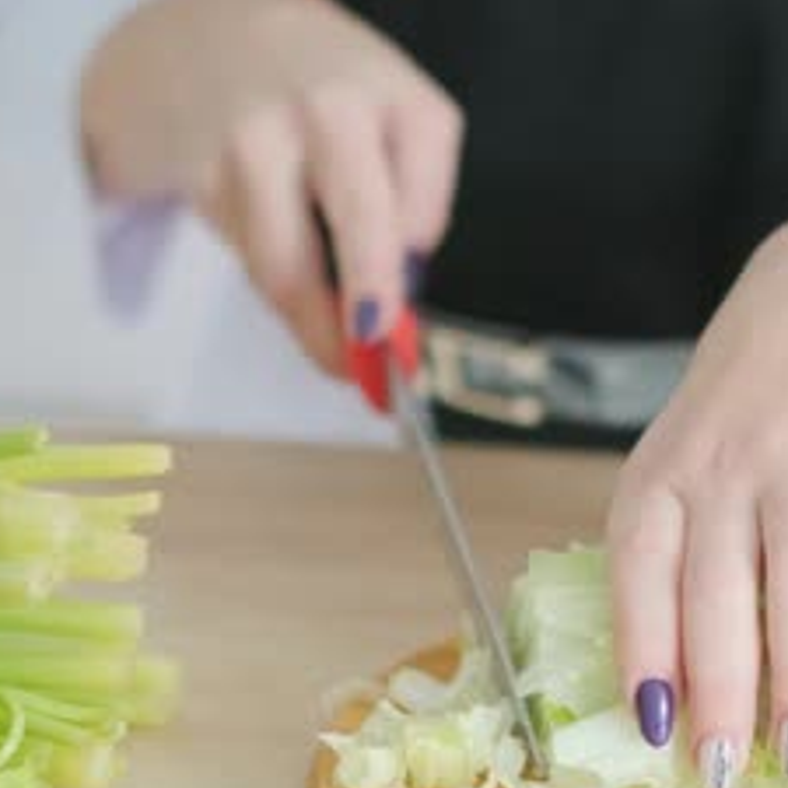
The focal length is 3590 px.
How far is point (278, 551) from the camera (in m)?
1.071
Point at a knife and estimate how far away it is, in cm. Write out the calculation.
Position in the image: (418, 432)
Edges: (383, 337), (544, 775)
Size in the image = √((544 - 383)² + (775 - 337)²) = 467 px
Physical size ≈ 14.1 cm
Distance = focal length × physical size / size in the image = 3590 × 14.1 / 467 = 108.4 cm
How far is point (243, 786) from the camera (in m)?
0.901
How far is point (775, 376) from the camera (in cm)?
90.0
